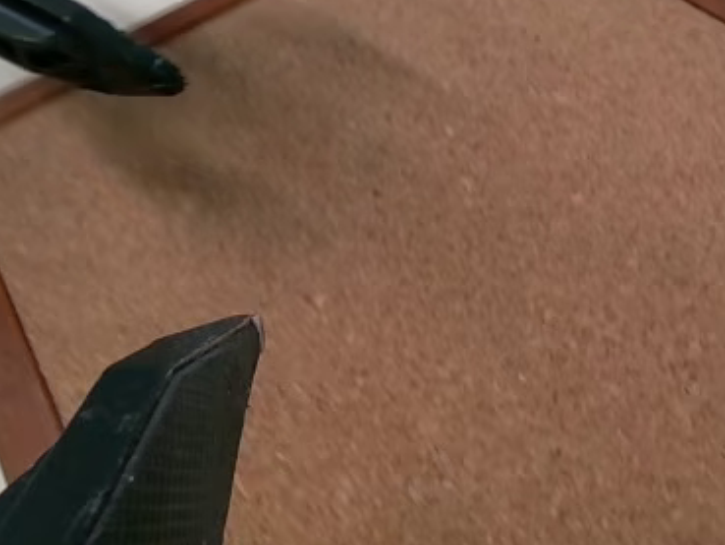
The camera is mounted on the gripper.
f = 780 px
**how far away is point (x=682, y=274) from the camera in this shot
In m, please.**
0.209 m.

**what is distance between point (x=215, y=284) and point (x=641, y=339)
In m, please.**
0.127 m.

**How far is point (x=215, y=284) from where the picture was taken? In m, please.**
0.243 m.

**Please tell me the depth of point (x=378, y=317) as seen from the camera. In m, please.**
0.224 m.

